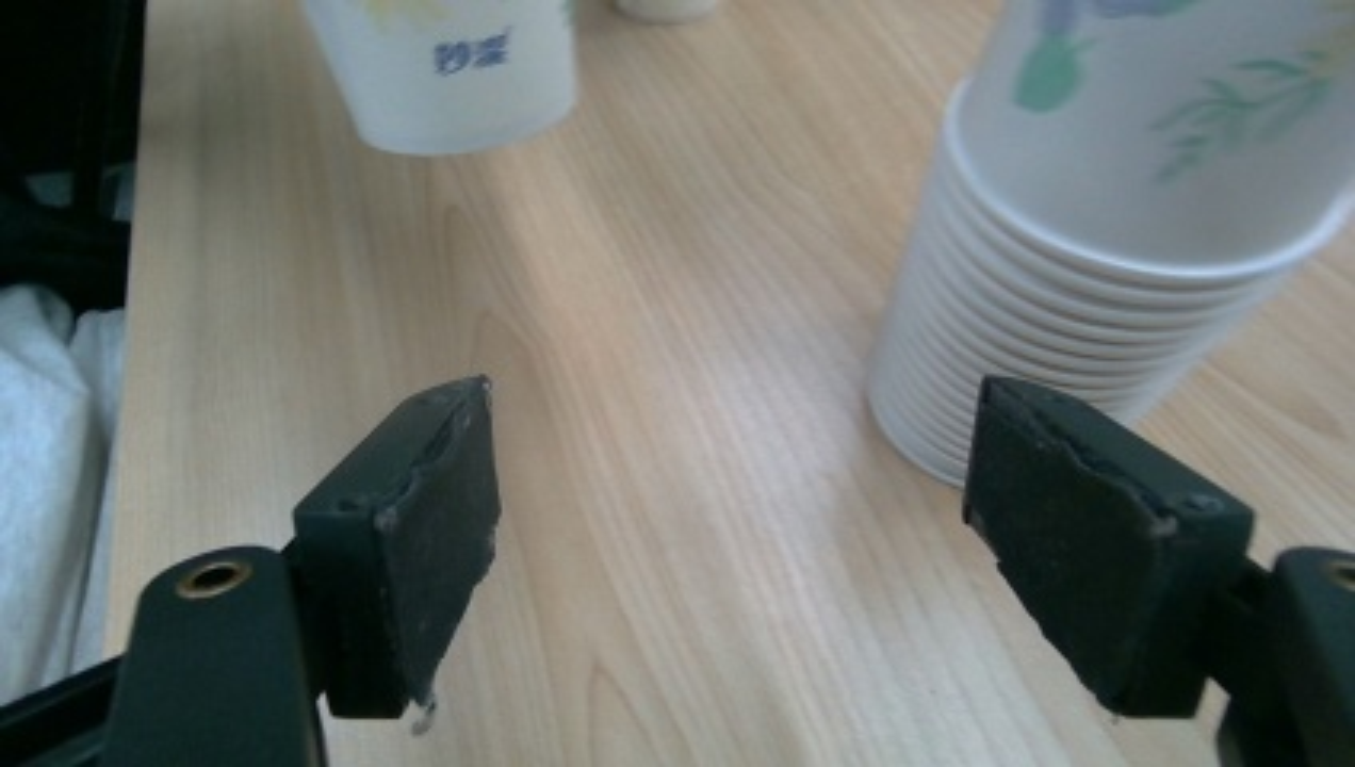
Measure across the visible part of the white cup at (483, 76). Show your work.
Actual span ≈ 5.1 cm
Edge pixels: (337, 76), (573, 76)
Span in the image = 573 − 337 = 236 px
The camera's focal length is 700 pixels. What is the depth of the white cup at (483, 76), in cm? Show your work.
Distance = focal length × actual span ÷ span in the image = 700 × 5.1 ÷ 236 = 15.1 cm
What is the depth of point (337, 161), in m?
0.295
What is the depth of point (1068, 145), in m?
0.113
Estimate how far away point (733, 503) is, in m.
0.202
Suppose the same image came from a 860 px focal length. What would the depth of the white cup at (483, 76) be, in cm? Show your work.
Distance = focal length × actual span ÷ span in the image = 860 × 5.1 ÷ 236 = 18.6 cm
